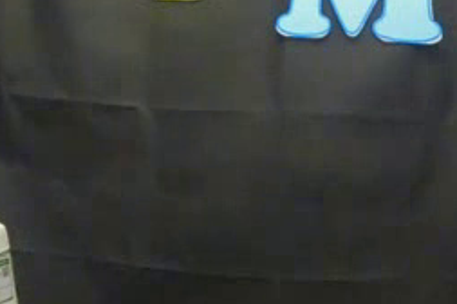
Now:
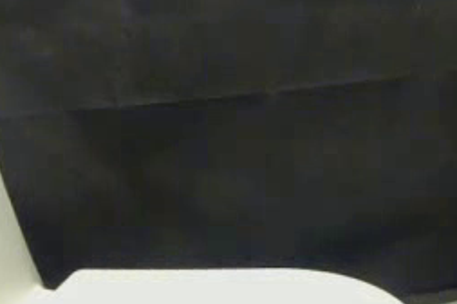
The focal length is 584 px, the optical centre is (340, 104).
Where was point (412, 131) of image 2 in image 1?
out of view
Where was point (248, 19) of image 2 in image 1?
[262, 208]
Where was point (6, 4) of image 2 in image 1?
[44, 152]
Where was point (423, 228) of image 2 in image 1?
out of view
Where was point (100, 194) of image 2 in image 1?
out of view
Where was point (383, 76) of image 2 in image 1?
[379, 275]
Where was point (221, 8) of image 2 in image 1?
[238, 194]
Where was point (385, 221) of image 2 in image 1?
out of view
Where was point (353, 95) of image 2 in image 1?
[347, 288]
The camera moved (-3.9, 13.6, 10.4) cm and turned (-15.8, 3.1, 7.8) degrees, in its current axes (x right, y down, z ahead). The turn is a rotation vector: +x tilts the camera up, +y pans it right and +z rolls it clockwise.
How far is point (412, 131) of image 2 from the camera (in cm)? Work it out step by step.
Same point in image 1: out of view, so can't triangulate
Depth by eye ≈ 123.5 cm
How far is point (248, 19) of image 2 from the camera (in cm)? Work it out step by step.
Same point in image 1: (262, 208)
Lens distortion: too large to triangulate
Depth by eye ≈ 115.6 cm
